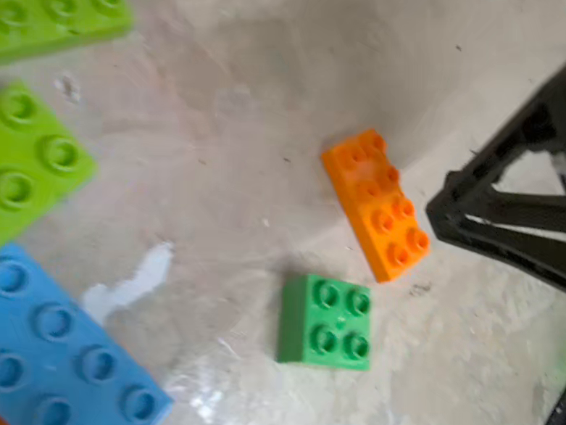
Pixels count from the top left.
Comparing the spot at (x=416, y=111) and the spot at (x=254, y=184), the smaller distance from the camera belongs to the spot at (x=254, y=184).
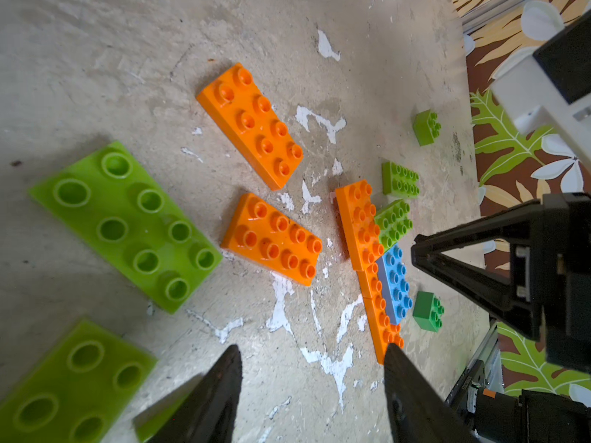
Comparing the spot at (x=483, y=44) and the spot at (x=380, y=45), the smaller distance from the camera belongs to the spot at (x=380, y=45).
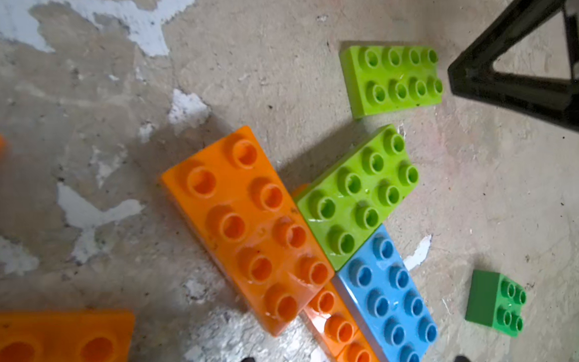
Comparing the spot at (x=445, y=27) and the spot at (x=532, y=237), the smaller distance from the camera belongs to the spot at (x=445, y=27).
